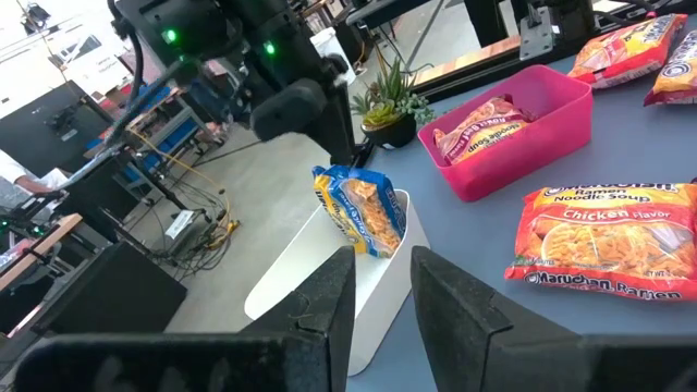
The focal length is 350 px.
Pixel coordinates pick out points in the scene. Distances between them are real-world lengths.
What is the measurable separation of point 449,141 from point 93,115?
3.071m

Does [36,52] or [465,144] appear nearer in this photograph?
[465,144]

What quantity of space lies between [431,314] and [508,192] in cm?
37.5

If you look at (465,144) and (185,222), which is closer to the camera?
(465,144)

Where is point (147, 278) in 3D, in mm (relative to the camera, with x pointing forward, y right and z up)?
(2236, -1302, -504)

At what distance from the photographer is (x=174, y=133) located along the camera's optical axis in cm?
454.6

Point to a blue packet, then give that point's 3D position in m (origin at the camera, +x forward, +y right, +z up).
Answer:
(359, 209), at (0.385, 0.009, -0.011)

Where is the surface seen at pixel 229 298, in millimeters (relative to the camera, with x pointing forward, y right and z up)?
(2144, -745, -607)

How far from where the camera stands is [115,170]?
2.838m

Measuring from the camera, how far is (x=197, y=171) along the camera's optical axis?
15.369 feet

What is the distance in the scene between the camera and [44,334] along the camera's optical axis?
6.075 feet

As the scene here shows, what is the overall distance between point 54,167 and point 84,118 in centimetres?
41.1

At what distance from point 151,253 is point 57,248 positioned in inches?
27.97

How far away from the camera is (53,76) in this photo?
13.412 feet

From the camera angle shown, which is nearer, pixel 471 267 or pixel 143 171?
pixel 471 267

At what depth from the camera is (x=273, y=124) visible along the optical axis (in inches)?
11.07

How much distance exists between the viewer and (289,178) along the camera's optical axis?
9.840ft

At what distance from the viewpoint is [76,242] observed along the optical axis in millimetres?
2431
